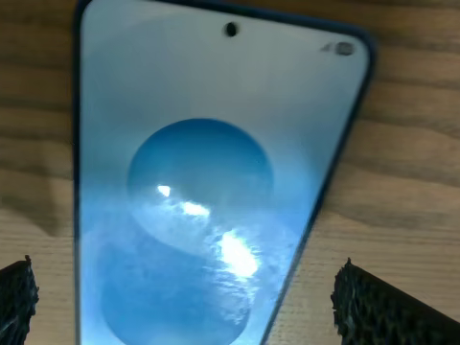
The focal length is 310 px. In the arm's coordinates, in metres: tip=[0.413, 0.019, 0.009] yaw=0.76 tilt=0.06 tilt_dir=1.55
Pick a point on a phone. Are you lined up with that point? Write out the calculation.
Phone: pixel (220, 86)
Spot straight below the gripper: (184, 260)
Error right in the image ≈ 0.009 m
Error up in the image ≈ 0.058 m
Image right, in the arm's axes = (cos(yaw), sin(yaw)) = (cos(0.76), sin(0.76)) = (0.725, 0.689)
Image up, in the arm's axes = (-sin(yaw), cos(yaw)) = (-0.689, 0.725)
Move = error right × image right + error up × image up = 0.009 × (0.725, 0.689) + 0.058 × (-0.689, 0.725) = (-0.033, 0.048) m
Target = tip + move = (0.413, 0.019) + (-0.033, 0.048) = (0.380, 0.067) m
Distance to move = √((-0.033)² + 0.048²) = 0.058 m
Lined up (within 0.02 m)? 0.058 ≥ 0.02, so no
